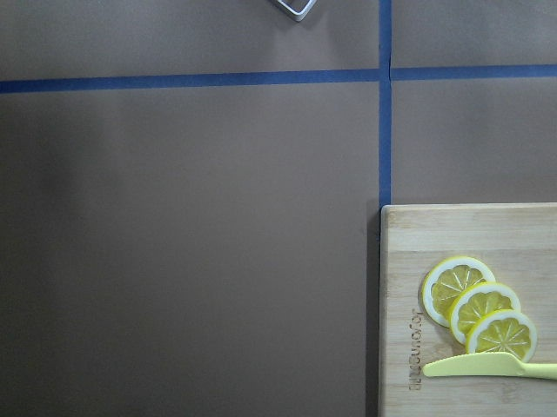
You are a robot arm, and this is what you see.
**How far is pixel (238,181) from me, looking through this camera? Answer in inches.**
Close to 13.1 in.

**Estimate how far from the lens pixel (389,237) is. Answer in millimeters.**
Approximately 321 mm.

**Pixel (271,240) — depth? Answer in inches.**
It's about 13.2 in away.

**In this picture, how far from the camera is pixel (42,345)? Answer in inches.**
13.6 in or so.

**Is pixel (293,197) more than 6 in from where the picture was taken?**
yes

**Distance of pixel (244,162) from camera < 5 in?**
no

